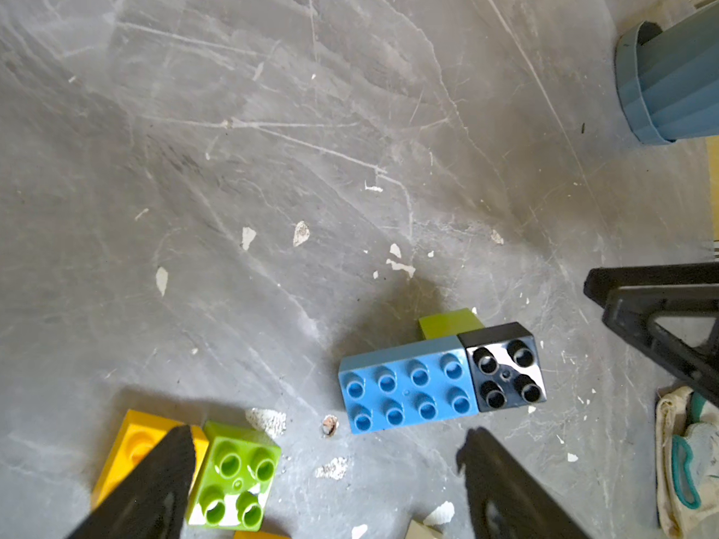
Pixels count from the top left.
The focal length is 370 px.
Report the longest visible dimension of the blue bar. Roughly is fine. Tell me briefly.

Probably 6 centimetres.

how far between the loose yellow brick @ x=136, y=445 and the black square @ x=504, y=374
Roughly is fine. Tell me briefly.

Around 16 centimetres.

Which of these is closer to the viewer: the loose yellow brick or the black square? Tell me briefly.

The loose yellow brick is closest.

